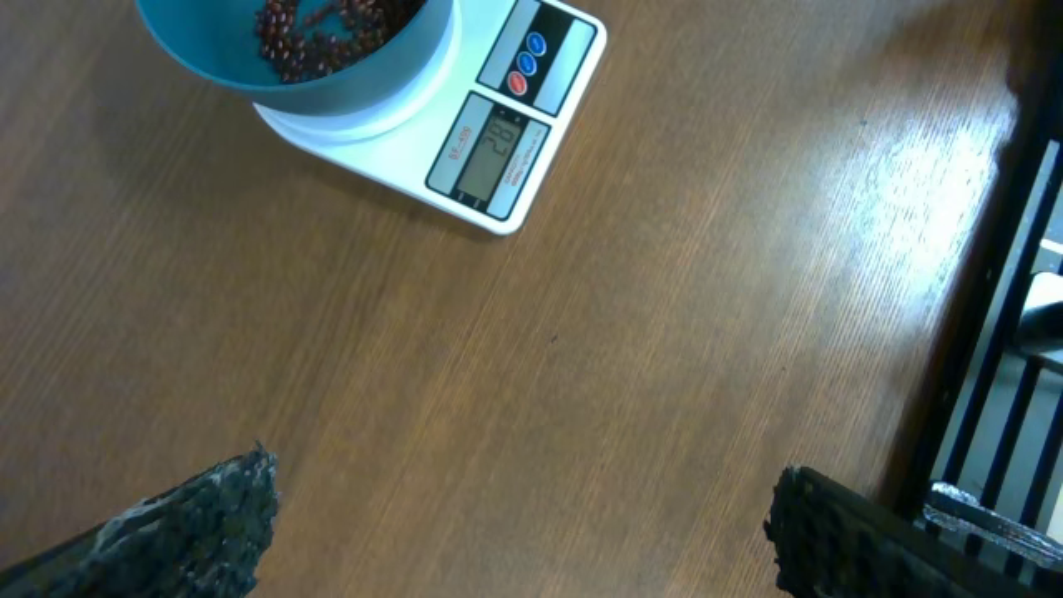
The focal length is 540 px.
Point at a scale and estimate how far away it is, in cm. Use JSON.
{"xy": [455, 142], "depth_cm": 33.0}
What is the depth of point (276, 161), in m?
0.360
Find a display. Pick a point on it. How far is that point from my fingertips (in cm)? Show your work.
Where the fingertips would meet: pixel (526, 491), depth ≈ 9.5 cm
Display: pixel (489, 160), depth ≈ 33.0 cm
Ahead = object depth - fingertip depth = 33.0 - 9.5 = 23.5 cm
Right of the fingertips ≈ -2.5 cm
Down from the fingertips ≈ -11.9 cm
Straight-line distance = sqrt(ahead^2 + right^2 + down^2) = sqrt(23.5^2 + (-2.5)^2 + (-11.9)^2) = 26.5 cm
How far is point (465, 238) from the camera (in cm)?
34.2
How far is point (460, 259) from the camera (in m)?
0.340
